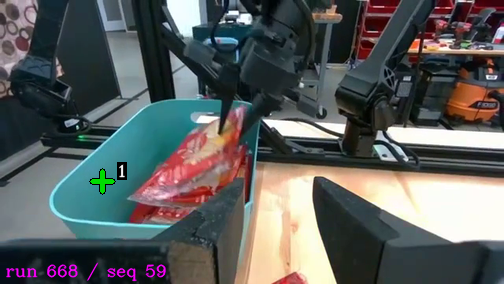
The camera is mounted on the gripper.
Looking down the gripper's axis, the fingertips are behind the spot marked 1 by 159 millimeters.
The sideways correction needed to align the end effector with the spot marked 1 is 183 millimeters to the left.
